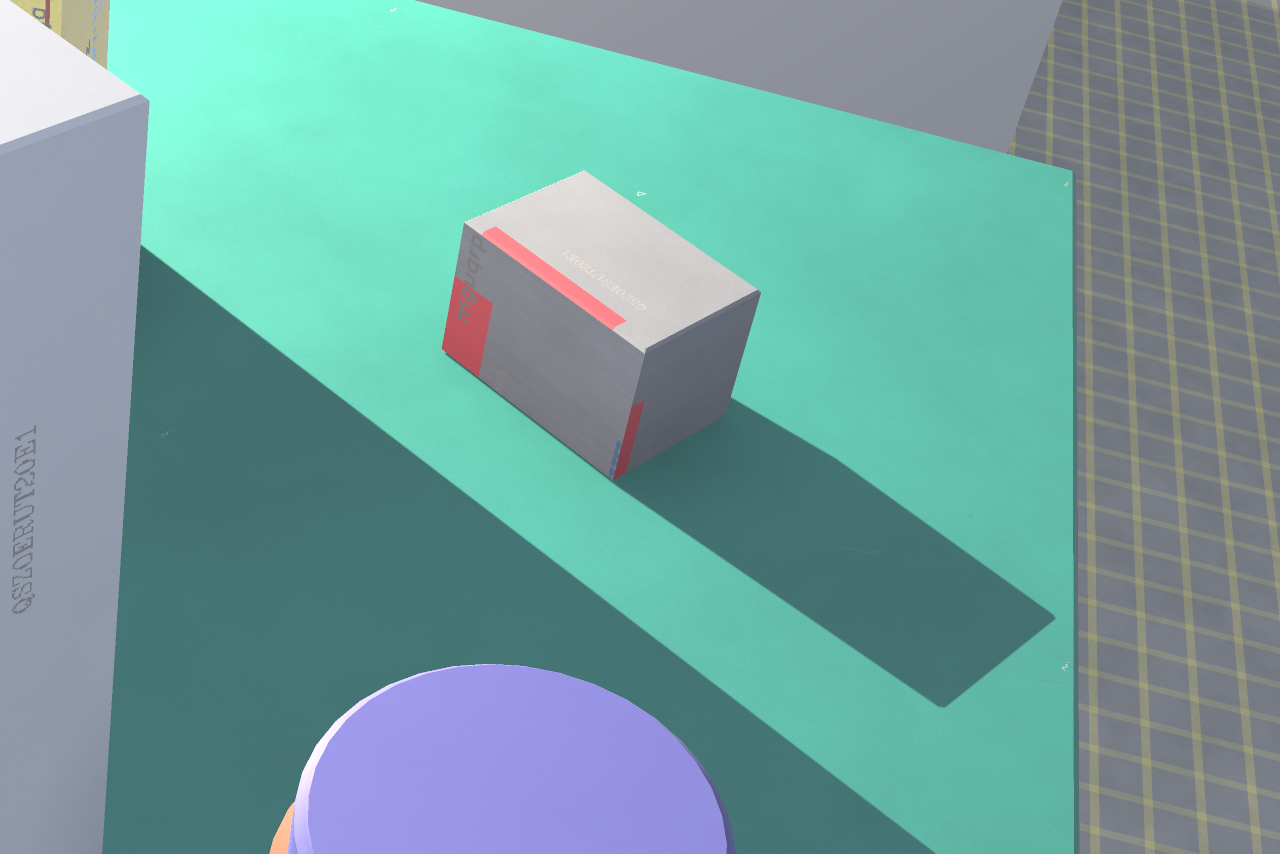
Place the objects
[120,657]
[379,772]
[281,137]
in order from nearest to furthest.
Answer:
[379,772]
[120,657]
[281,137]

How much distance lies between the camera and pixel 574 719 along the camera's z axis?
365 mm

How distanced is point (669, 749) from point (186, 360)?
24.4 centimetres

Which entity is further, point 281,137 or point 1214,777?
point 1214,777

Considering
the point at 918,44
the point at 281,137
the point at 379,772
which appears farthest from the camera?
the point at 918,44

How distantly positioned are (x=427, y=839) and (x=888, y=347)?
321mm

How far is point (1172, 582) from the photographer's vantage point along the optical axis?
188.2cm

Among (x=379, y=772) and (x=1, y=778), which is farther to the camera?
(x=379, y=772)

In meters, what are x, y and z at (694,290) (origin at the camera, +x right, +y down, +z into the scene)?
(0.014, -0.035, 0.555)

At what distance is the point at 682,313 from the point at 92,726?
0.806ft

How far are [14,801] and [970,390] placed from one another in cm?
35.7

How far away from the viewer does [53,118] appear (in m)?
0.256

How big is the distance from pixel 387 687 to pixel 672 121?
371 mm

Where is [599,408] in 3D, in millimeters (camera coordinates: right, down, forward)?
(-10, -5, 551)

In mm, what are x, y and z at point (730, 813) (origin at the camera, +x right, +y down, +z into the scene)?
(20, 86, 480)

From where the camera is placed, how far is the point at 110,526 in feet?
1.006

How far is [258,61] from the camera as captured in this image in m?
0.679

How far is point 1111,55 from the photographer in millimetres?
2626

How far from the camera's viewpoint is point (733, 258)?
0.648 m

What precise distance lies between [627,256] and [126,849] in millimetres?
205

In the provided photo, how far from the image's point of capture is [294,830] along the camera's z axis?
338mm

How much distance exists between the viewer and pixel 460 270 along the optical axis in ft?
1.861

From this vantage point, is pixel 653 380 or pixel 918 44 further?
pixel 918 44
